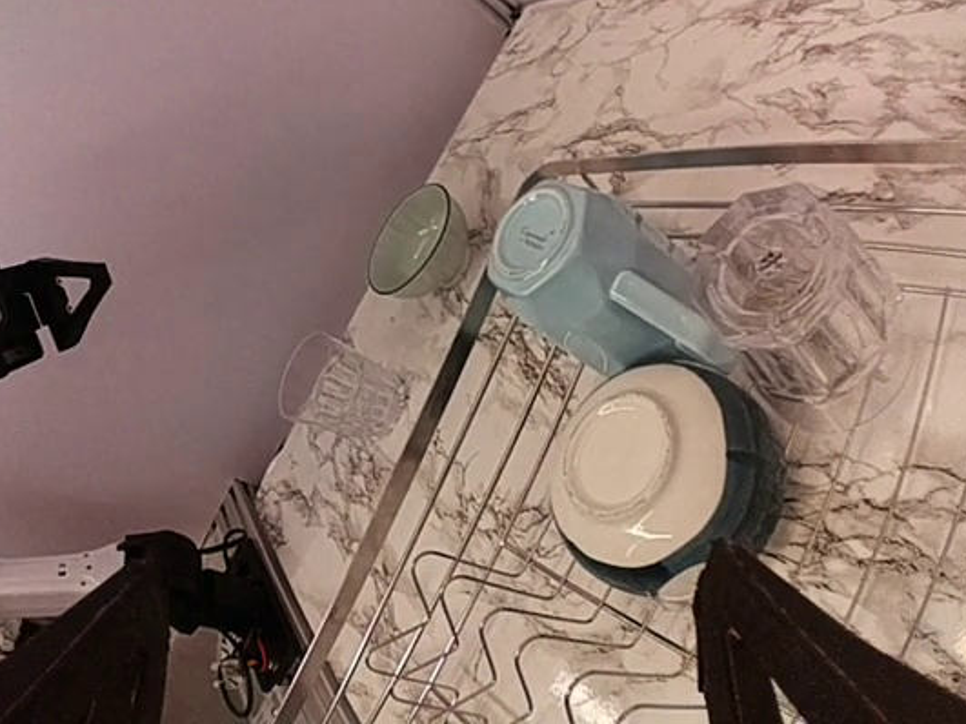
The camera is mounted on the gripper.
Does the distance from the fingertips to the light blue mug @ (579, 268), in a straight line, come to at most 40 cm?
yes
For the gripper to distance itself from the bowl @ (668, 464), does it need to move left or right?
left
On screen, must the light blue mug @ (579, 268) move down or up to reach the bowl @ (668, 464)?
down
